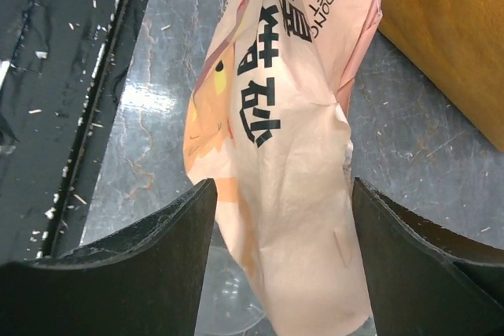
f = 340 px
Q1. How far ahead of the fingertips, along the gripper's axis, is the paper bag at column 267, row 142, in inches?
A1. 0.3

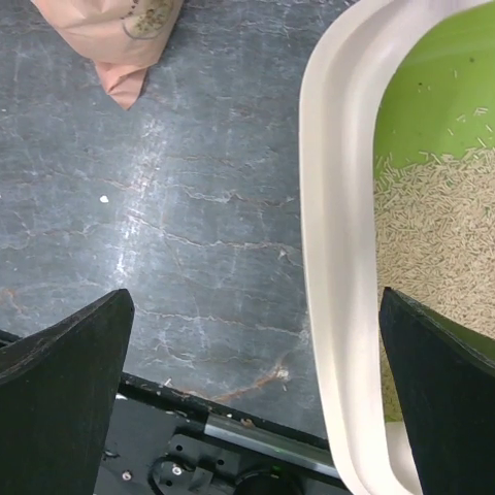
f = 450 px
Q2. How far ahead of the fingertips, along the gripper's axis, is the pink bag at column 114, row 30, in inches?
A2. 8.2

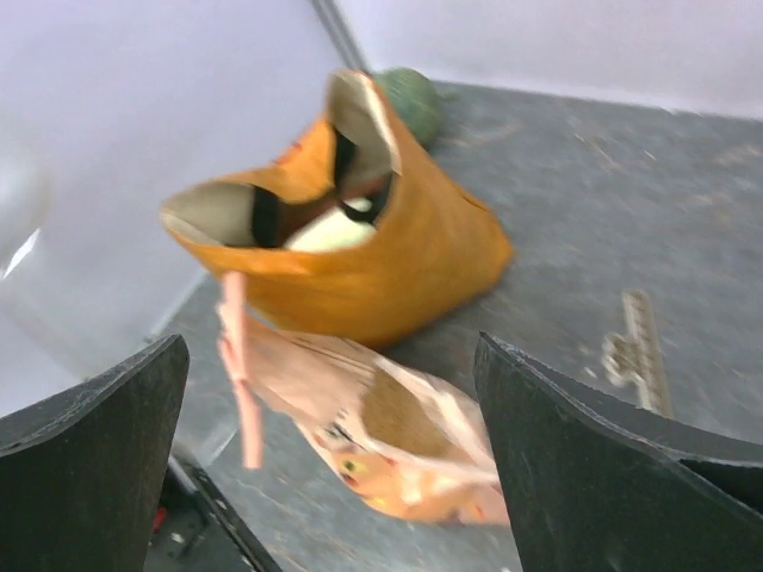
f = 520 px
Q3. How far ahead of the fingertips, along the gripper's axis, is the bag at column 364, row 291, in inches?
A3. 7.4

